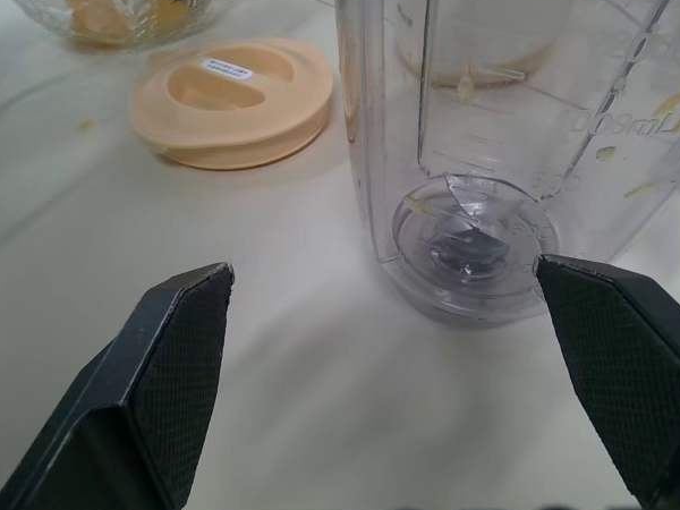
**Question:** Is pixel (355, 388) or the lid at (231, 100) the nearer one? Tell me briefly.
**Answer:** Pixel (355, 388) is the nearer one.

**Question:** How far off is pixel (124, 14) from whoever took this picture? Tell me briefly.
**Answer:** Somewhere near 13.7 inches.

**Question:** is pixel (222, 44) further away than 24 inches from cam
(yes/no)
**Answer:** no

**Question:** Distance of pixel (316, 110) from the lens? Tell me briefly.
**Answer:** Around 10.7 inches.

